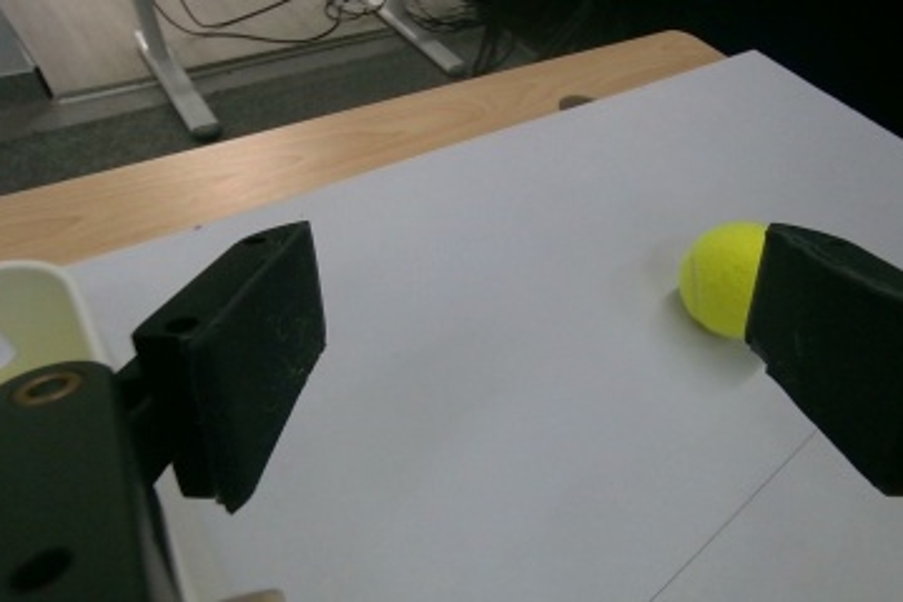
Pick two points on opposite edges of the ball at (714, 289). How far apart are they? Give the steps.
True size ≈ 5.9 cm
Edge pixels: (707, 328), (727, 225)
Apparent size = √((727 − 707)² + (328 − 225)²) = 105 px
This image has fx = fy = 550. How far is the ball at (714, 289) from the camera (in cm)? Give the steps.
Distance from the camera = focal length × true size ÷ apparent size = 550 × 5.9 ÷ 105 = 30.9 cm
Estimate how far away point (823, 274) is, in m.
0.084
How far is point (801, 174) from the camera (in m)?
0.463
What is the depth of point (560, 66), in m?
0.563
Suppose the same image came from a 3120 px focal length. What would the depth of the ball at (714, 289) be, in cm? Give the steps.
Distance from the camera = focal length × true size ÷ apparent size = 3120 × 5.9 ÷ 105 = 175.3 cm
